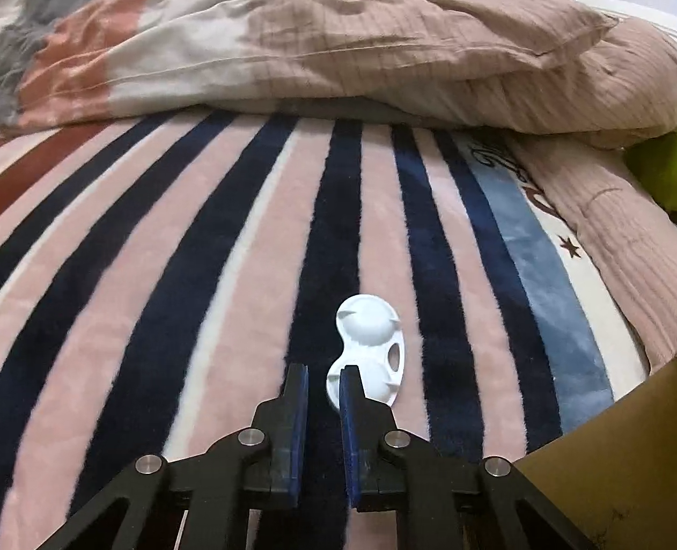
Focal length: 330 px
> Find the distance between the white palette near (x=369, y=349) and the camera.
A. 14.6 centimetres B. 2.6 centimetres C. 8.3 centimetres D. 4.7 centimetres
A.
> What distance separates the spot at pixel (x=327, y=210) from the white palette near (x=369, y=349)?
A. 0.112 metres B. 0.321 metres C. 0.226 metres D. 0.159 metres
A.
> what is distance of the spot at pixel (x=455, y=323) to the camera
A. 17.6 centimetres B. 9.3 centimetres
A.
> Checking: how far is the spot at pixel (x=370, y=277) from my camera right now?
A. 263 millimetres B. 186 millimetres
B.
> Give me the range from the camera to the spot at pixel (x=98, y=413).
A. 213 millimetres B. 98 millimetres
B.
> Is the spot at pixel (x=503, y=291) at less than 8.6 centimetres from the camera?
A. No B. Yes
A.
